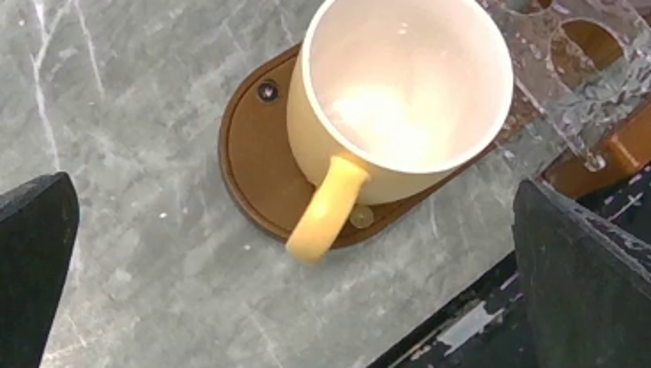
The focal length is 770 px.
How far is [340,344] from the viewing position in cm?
38.4

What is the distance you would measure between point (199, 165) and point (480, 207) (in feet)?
0.493

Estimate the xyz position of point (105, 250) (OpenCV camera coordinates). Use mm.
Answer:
(-106, 31, 374)

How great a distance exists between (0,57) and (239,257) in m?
0.159

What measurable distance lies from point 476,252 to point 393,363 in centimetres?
7.2

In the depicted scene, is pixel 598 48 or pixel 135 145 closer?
pixel 598 48

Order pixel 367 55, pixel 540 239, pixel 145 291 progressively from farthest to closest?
pixel 145 291, pixel 367 55, pixel 540 239

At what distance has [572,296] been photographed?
0.386 ft

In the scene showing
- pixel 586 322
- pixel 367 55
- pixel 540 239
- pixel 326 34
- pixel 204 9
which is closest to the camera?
pixel 586 322

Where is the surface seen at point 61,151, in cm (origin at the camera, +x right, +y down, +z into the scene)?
(-13.2, -1.7, 38.0)

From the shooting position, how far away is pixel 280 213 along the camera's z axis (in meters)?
0.365

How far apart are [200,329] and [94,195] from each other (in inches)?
3.29

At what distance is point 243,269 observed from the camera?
1.257 ft

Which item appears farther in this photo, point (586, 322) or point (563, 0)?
point (563, 0)

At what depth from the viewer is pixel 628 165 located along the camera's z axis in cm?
32.9

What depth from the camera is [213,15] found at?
410mm

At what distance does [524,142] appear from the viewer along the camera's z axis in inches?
15.28

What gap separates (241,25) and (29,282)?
0.301 m

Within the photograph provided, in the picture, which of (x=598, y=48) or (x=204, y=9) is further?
(x=204, y=9)

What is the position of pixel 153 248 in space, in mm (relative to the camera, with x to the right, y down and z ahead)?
(-84, 31, 378)

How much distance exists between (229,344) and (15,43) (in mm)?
188

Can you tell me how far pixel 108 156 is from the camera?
38.4cm

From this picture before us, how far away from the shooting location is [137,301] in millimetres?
371
